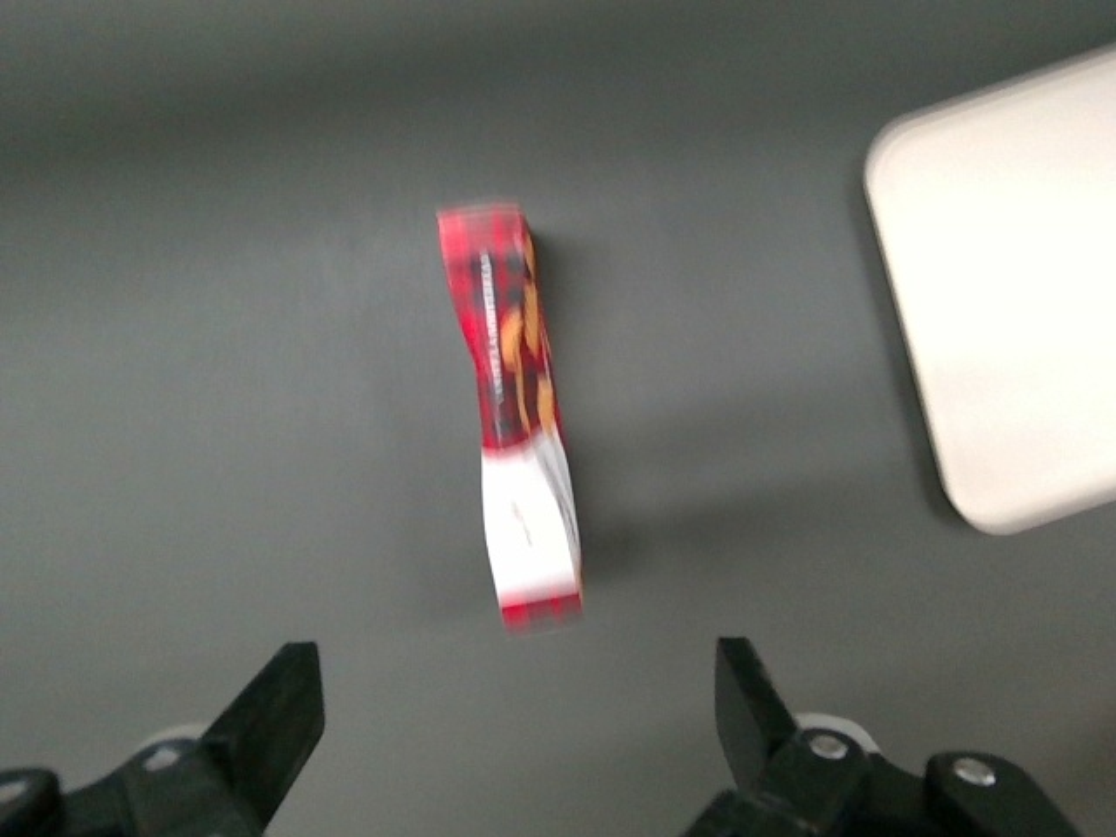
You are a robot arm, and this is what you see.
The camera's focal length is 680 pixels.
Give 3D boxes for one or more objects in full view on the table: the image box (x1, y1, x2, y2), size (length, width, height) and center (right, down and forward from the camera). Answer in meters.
red snack packet: [438, 204, 581, 628], [0.210, 0.046, 0.103], [-0.022, -0.004, 0.383] m

